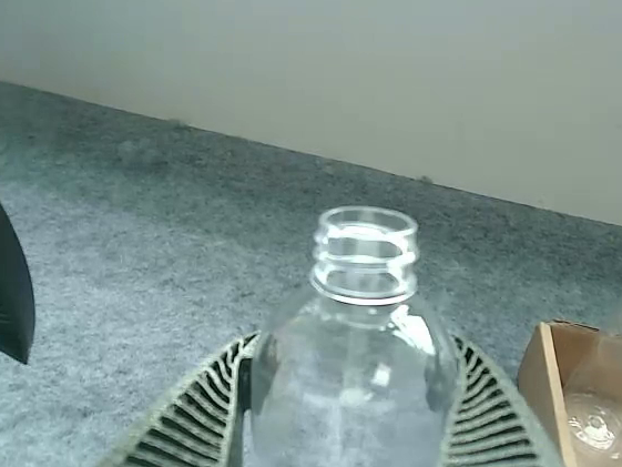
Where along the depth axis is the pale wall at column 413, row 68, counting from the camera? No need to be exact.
16 inches from the camera.
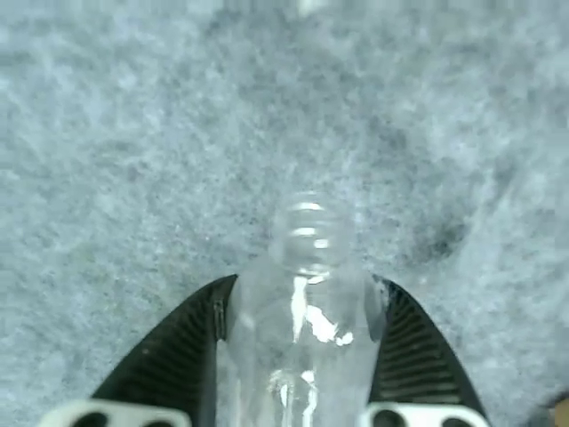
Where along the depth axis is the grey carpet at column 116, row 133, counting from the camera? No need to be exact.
4 inches from the camera.
